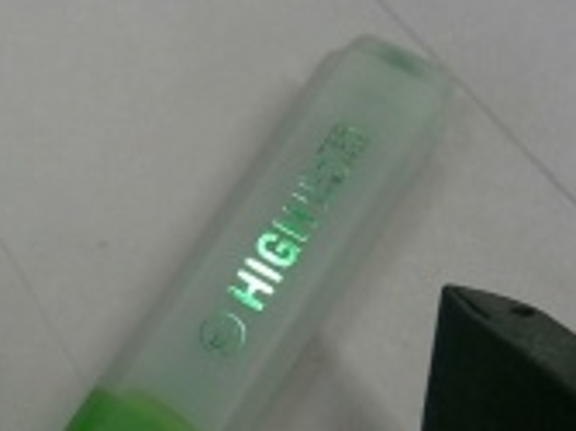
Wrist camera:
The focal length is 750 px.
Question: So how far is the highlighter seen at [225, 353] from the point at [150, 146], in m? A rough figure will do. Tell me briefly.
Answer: Straight line: 0.05 meters.

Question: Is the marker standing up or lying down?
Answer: Lying down

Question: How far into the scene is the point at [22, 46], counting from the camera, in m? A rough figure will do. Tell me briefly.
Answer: Roughly 0.15 meters.

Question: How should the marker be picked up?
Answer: Grip it gently across its narrow sides

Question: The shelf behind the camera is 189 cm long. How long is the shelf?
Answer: 189 cm

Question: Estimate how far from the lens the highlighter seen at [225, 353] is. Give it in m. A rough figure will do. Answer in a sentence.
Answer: That's 0.12 meters.

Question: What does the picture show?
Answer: A marker with a translucent body and a bit of bright green at one end lies on a pale surface, with a dark gripper finger at the lower right.

